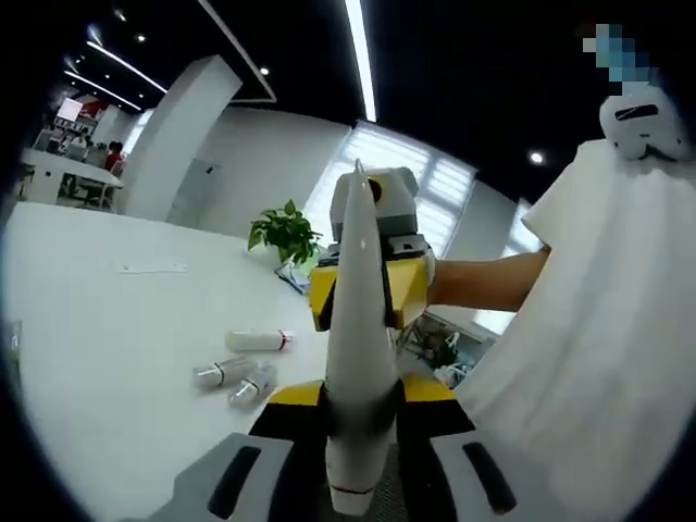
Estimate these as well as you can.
Prompt: Can you tell how much farther the camera is from the point at column 257, row 189 than from the point at column 324, row 357 (metres)? Leave out the unit.
Response: 2.05

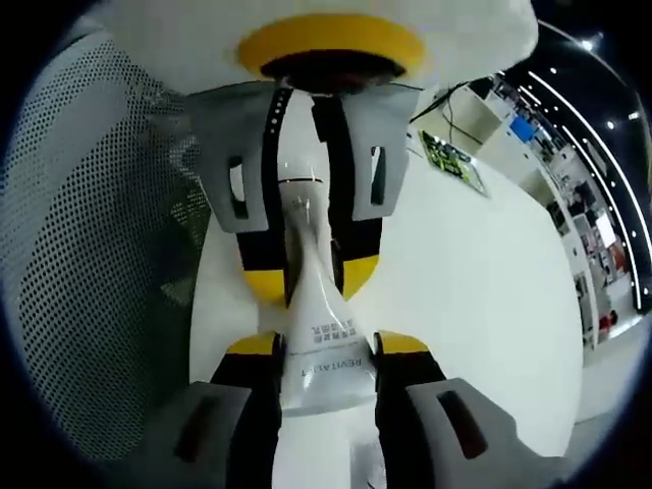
Prompt: Can you tell how much farther the camera is from the point at column 465, row 203 than from the point at column 444, row 268 (metres)? Leave out the unit.
Response: 0.07

